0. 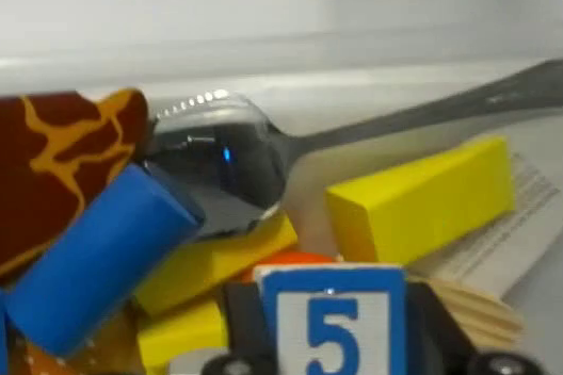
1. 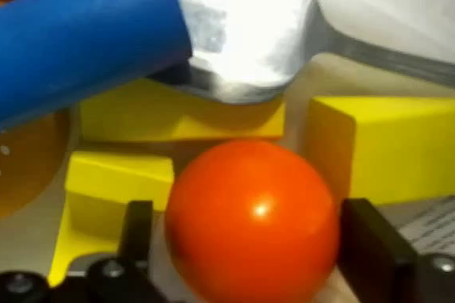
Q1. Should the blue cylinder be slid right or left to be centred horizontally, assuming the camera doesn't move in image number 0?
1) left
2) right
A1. 2

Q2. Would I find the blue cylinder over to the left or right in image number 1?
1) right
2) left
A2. 2

